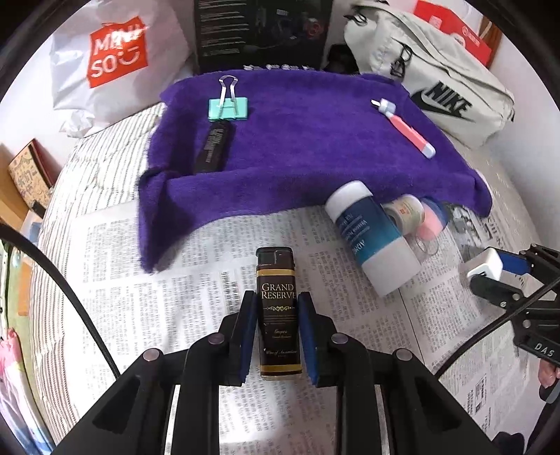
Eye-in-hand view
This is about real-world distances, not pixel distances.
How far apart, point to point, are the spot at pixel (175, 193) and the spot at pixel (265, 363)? 115 millimetres
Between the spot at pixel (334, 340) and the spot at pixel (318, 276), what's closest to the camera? The spot at pixel (334, 340)
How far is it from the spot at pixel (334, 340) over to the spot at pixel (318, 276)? 69 millimetres
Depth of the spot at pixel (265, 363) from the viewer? 102 millimetres
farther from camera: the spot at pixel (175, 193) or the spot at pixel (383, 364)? The spot at pixel (175, 193)
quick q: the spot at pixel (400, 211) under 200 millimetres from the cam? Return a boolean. True
